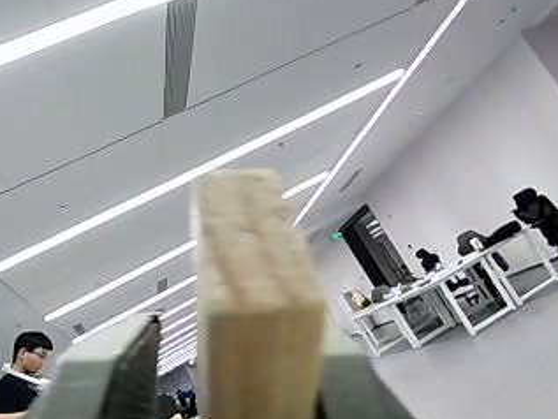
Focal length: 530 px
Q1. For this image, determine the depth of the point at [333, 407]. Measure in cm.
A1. Approximately 6.9 centimetres.

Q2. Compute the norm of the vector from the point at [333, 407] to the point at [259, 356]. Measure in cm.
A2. It comes to 1.2 centimetres.

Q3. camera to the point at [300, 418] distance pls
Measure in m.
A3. I'd say 0.071 metres.

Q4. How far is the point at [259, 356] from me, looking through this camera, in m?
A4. It's 0.066 metres away.

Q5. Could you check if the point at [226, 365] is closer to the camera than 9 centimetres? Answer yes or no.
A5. yes

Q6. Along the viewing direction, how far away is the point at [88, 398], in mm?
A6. Around 67 millimetres.

